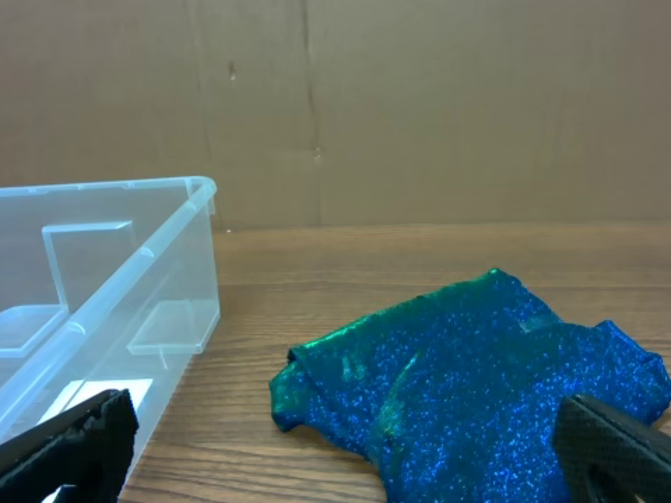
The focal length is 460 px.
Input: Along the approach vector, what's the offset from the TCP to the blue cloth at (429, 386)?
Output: About 164 mm
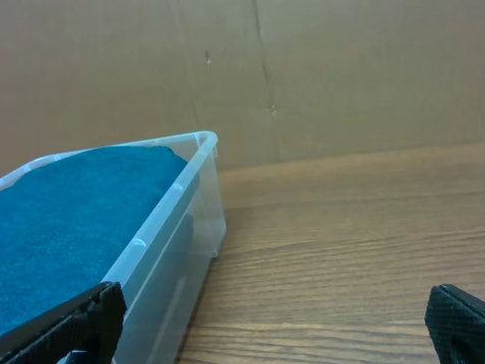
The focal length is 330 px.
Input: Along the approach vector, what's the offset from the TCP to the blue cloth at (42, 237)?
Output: About 151 mm
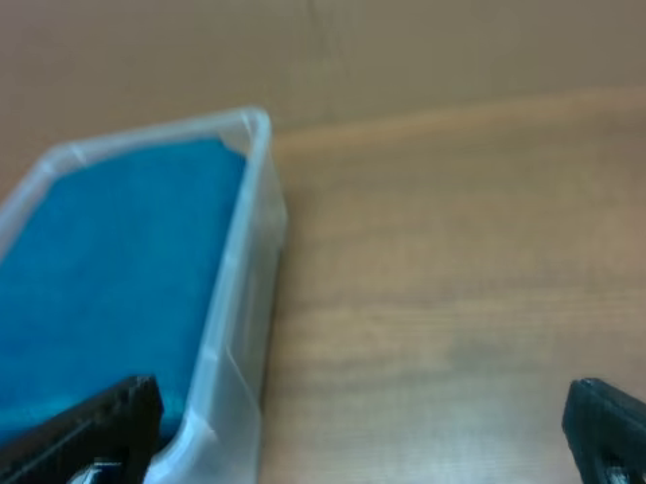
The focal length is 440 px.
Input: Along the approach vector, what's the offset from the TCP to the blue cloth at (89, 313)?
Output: About 209 mm
